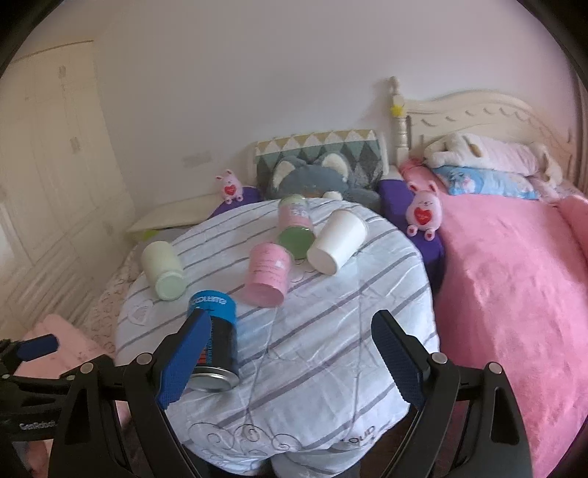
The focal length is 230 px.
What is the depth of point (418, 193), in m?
0.575
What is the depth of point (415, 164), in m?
1.048
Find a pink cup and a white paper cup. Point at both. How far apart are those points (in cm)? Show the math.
Pink cup: pixel (270, 261), depth ≈ 29.7 cm
White paper cup: pixel (344, 233), depth ≈ 32.2 cm
Difference across the image ≈ 11.1 cm
Depth difference = 32.2 - 29.7 = 2.5 cm
Total distance = sqrt(difference across the image^2 + depth difference^2) = sqrt(11.1^2 + 2.5^2) = 11.4 cm
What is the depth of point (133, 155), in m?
1.491
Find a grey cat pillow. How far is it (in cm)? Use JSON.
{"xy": [329, 173], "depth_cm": 97.7}
